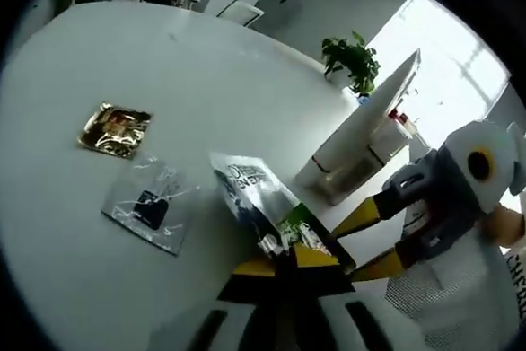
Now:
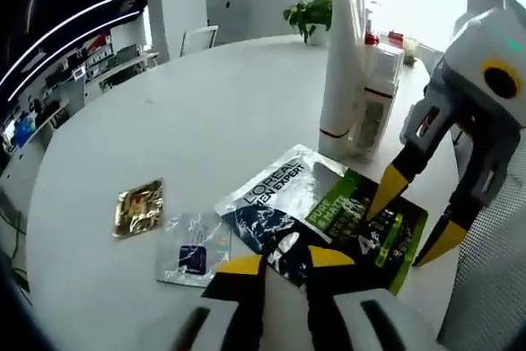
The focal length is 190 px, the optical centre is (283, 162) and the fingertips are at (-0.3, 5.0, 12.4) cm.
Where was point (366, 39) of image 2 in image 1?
[391, 112]
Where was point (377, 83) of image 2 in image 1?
[379, 148]
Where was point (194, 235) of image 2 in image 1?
[162, 186]
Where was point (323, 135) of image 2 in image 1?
[312, 162]
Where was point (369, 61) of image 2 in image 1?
[382, 129]
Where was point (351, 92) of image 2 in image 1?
[356, 143]
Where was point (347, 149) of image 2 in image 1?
[321, 185]
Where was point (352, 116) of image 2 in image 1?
[345, 161]
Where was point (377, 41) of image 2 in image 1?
[396, 118]
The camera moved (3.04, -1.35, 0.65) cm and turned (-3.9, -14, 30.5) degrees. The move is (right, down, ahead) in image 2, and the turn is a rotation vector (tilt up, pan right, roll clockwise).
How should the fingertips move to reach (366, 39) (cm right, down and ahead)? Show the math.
Same point in image 1: (391, 112)
Lens distortion: too large to triangulate
Depth by eye ~ 14.0 cm
Right of the camera ~ 7.9 cm
Down from the camera ~ -11.7 cm
Offset = (right, down, depth) - fingertips = (7.9, -11.7, 14.0) - (-0.3, 5.0, 12.4) = (8.2, -16.7, 1.6) cm
Is that point where the fingertips would close? no
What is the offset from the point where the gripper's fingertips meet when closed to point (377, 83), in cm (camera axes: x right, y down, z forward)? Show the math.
Same point in image 1: (379, 148)
Lens distortion: too large to triangulate
Depth by eye ~ 13.7 cm
Right of the camera ~ 8.0 cm
Down from the camera ~ -6.7 cm
Offset = (right, down, depth) - fingertips = (8.0, -6.7, 13.7) - (-0.3, 5.0, 12.4) = (8.3, -11.7, 1.3) cm
Is that point where the fingertips would close? no
